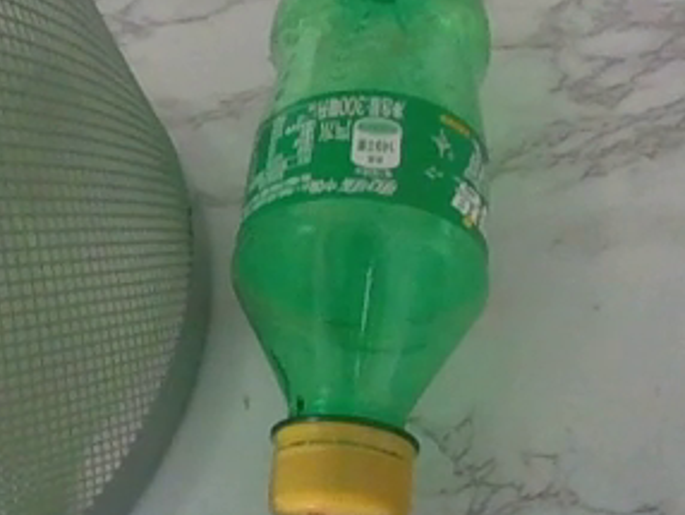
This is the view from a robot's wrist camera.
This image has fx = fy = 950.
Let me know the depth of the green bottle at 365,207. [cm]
20.5 cm or so.
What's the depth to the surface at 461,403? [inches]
Maybe 9.5 in.
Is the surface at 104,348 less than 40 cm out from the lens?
yes
